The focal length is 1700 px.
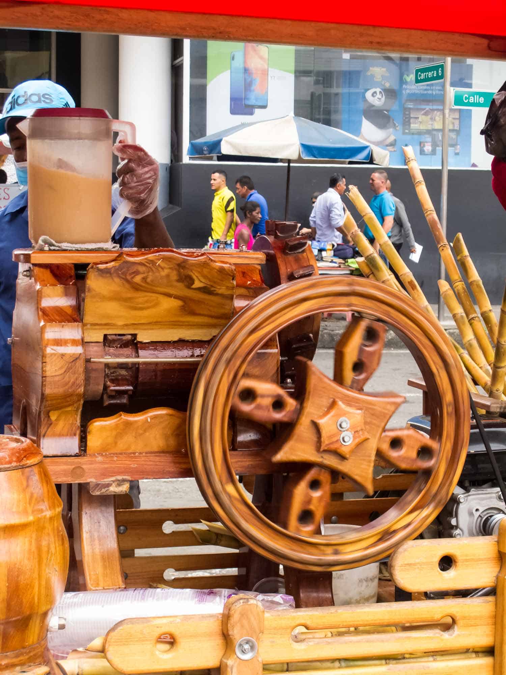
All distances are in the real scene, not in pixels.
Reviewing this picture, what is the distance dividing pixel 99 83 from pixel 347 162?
3197 mm

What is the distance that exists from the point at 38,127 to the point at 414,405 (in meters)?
8.81

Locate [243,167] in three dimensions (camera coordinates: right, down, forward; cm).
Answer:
(-12, -206, 2058)

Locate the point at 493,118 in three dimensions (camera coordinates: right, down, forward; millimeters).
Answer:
(376, -341, 2652)

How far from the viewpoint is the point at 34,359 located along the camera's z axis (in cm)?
263

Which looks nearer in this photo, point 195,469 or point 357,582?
point 195,469

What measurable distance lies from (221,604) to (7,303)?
1.66m

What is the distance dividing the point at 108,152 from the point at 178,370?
40cm

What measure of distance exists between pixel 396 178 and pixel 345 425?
18474 mm

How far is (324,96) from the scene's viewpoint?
20937 millimetres

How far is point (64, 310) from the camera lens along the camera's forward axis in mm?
2604

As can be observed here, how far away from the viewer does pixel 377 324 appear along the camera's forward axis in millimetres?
2629

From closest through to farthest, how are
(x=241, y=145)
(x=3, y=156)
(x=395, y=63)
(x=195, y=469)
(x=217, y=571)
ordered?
(x=195, y=469)
(x=217, y=571)
(x=3, y=156)
(x=241, y=145)
(x=395, y=63)

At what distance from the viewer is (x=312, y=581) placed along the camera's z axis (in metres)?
2.85

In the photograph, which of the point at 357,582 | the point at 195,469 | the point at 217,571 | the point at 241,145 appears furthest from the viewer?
the point at 241,145

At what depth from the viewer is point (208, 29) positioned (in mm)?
2359

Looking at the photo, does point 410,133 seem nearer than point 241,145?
No

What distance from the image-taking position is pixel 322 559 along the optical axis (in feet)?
8.24

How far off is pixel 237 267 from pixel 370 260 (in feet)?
2.69

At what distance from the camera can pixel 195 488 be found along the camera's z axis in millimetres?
8102

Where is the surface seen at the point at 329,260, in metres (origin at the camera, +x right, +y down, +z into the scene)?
(0.76, -0.76, 16.73)

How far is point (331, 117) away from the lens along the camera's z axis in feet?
68.9

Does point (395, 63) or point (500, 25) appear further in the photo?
point (395, 63)
